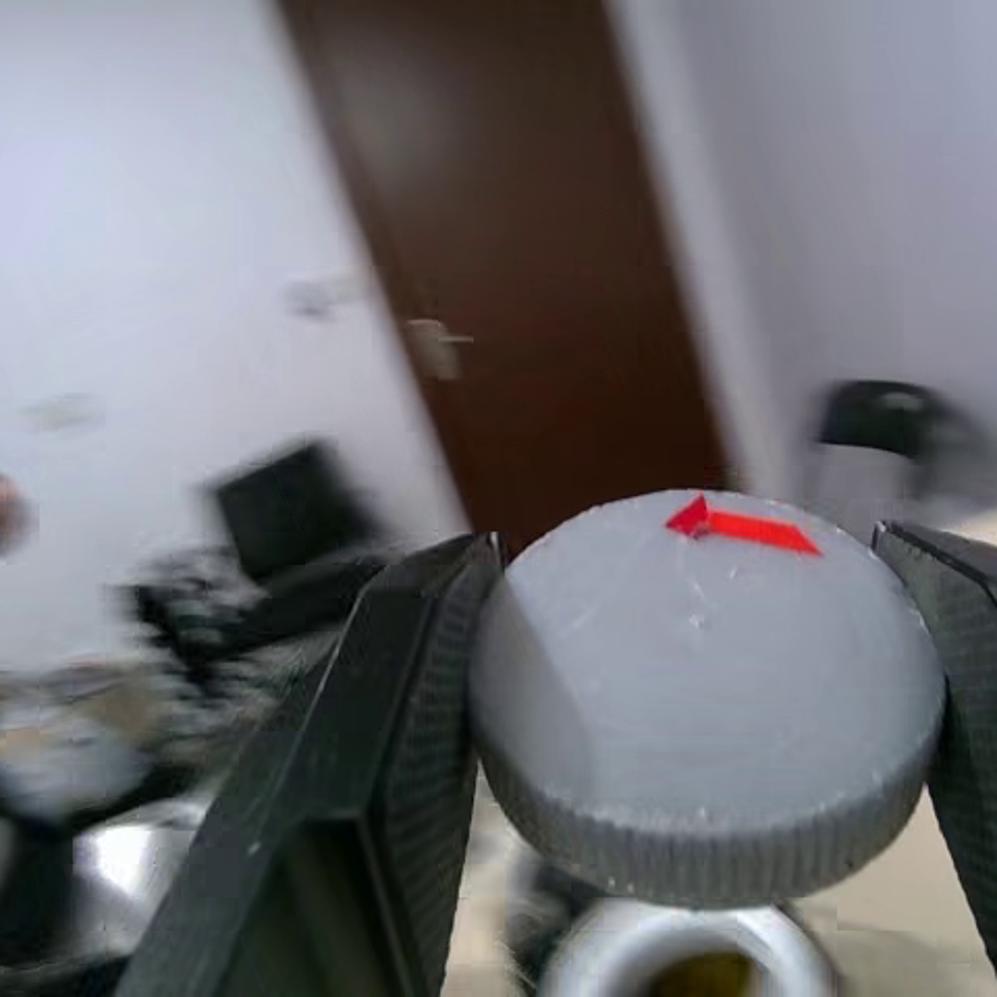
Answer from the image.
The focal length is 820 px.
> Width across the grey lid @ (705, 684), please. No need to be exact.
around 5cm
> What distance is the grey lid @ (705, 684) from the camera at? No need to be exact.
around 8cm
